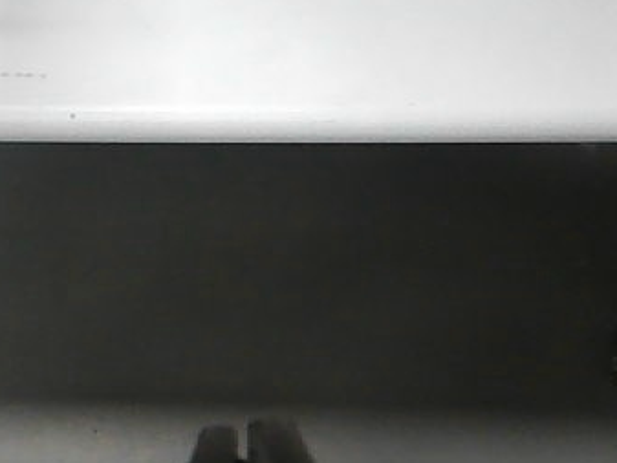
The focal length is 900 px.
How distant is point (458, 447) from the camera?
111.7 centimetres

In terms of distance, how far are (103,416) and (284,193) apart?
378 millimetres

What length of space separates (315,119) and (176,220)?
2.730 feet

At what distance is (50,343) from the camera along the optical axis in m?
1.161

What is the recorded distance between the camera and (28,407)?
3.729 feet

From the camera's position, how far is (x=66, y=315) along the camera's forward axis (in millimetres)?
1172

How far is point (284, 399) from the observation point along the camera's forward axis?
1.138 meters

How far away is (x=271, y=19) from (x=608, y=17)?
14.7cm

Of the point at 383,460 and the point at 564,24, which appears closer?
the point at 564,24

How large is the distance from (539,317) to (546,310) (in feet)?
0.044

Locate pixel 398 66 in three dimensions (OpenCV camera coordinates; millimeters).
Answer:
(39, -72, 403)

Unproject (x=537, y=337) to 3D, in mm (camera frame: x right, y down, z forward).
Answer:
(285, 133, 1155)

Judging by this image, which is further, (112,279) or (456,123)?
(112,279)

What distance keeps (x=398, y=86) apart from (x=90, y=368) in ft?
2.797

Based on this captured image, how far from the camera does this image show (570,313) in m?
1.161

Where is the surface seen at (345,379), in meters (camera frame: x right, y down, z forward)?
(0.046, 0.188, 1.144)

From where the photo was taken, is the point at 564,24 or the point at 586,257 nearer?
the point at 564,24

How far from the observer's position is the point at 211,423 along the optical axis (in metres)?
1.130

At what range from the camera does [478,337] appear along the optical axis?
1.157m

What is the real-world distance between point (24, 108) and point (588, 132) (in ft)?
0.808

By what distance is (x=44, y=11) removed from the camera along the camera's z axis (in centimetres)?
41.1
